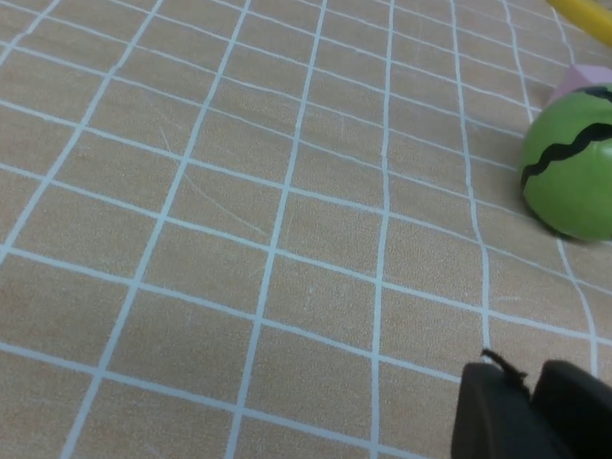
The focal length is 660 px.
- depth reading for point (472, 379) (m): 0.11
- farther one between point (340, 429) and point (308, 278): point (308, 278)
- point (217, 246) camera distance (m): 0.26
